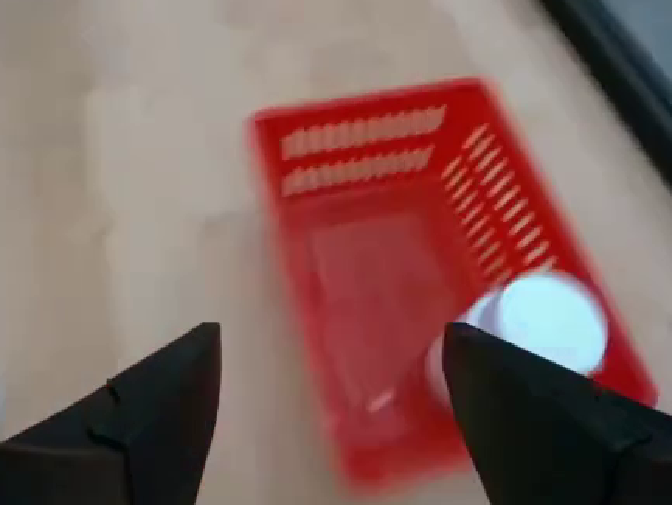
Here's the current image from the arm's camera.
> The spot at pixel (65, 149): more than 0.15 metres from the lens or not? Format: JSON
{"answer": true}
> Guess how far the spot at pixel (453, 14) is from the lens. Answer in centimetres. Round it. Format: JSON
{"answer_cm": 34}
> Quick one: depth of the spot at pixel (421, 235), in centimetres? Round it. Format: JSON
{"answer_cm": 26}
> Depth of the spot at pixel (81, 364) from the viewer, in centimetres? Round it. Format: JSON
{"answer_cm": 21}
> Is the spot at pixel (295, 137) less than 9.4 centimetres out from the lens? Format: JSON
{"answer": false}
